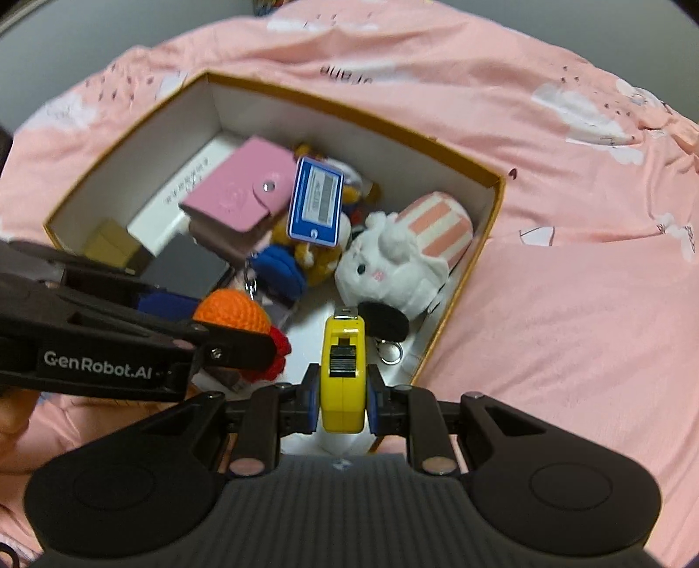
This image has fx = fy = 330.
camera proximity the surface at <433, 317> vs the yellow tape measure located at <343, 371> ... The yellow tape measure located at <343, 371>
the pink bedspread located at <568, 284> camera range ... 0.21 m
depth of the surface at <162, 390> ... 0.09 m
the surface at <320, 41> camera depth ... 0.41 m
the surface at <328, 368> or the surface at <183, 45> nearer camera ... The surface at <328, 368>
